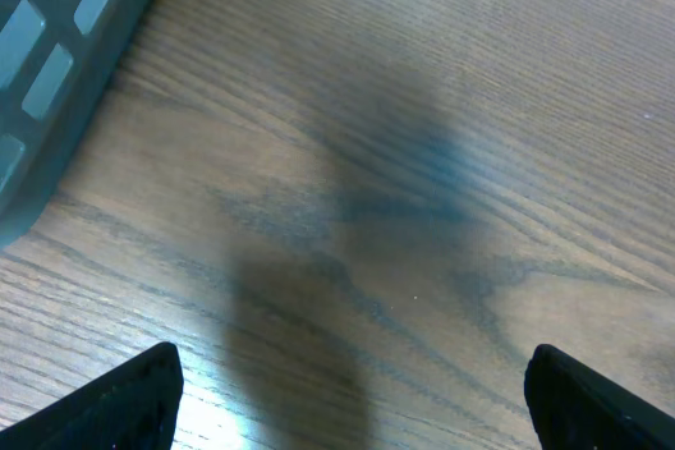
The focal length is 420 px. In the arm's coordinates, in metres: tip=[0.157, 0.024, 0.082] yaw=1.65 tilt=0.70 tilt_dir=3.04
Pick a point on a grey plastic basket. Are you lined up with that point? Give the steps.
Grey plastic basket: at (31, 41)
Going straight down, the gripper lands at: (316, 343)
Error right in the image ≈ -0.099 m
Error up in the image ≈ 0.096 m
Image right, in the arm's axes = (cos(yaw), sin(yaw)) = (cos(1.65), sin(1.65)) = (-0.079, 0.997)
Image up, in the arm's axes = (-sin(yaw), cos(yaw)) = (-0.997, -0.079)
Move = error right × image right + error up × image up = -0.099 × (-0.079, 0.997) + 0.096 × (-0.997, -0.079) = (-0.088, -0.106) m
New position = tip + move = (0.157, 0.024) + (-0.088, -0.106) = (0.069, -0.082) m
Distance to move = √((-0.088)² + (-0.106)²) = 0.138 m
Lined up (within 0.02 m)? 0.138 ≥ 0.02, so no
